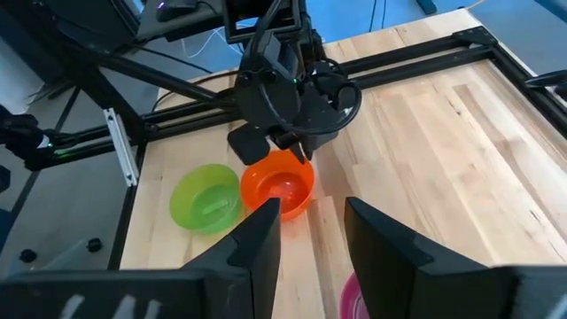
**Question:** The orange bowl located at 278,177 is on the left or the right of the end effector?
**Answer:** With the gripper as reference, the orange bowl located at 278,177 sits to the left.

**Question:** In image terms, is the round translucent green plastic bowl located at 205,203 left of the end effector? True or false?
**Answer:** True

**Question:** How much reach is still needed along the approach axis to get level with the round translucent green plastic bowl located at 205,203? Roughly is fine.
**Answer:** Along where the gripper points, the separation between its tips and the round translucent green plastic bowl located at 205,203 is 34 cm.

**Question:** Tell me whether the jaws would still fall short of the orange bowl located at 278,177 once pushed 20 cm along their axis. True or false?
**Answer:** True

